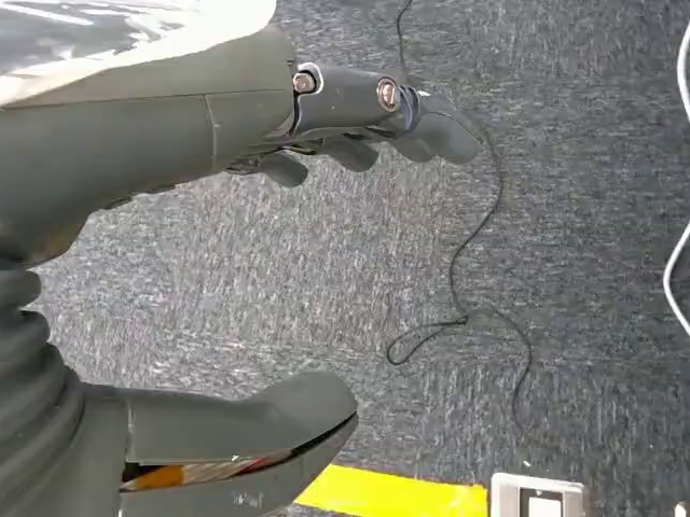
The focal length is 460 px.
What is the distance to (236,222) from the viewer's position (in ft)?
3.034

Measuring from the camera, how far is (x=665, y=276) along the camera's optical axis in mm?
645

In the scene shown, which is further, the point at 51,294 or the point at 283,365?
the point at 51,294

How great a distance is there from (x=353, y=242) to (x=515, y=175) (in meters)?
0.303

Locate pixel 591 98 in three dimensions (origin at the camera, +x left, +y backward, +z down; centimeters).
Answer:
(-42.6, -78.1, -27.7)

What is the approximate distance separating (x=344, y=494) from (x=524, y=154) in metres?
0.624

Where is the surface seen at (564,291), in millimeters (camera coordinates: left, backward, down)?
(-332, -685, 50)

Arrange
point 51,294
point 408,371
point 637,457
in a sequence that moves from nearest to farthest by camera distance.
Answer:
point 637,457
point 408,371
point 51,294

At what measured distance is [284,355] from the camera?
79.4cm

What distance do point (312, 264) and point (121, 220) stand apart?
1.558 ft

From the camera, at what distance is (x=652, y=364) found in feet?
2.017

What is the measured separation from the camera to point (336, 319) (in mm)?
787

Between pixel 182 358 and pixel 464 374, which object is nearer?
pixel 464 374

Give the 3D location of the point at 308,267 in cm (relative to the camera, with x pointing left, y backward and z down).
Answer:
(6.4, -83.8, 1.7)

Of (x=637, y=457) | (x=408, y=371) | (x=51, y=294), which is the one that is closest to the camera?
(x=637, y=457)

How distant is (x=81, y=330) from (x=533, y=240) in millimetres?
881

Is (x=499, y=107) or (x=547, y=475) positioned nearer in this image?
(x=547, y=475)

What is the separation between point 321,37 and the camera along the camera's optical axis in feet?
3.321

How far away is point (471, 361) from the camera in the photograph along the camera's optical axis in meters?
0.693

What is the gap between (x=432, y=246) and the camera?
0.778 m

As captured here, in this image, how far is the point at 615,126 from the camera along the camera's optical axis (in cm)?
75.0

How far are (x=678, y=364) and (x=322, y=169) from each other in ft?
2.165

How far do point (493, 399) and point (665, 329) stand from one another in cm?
25.9
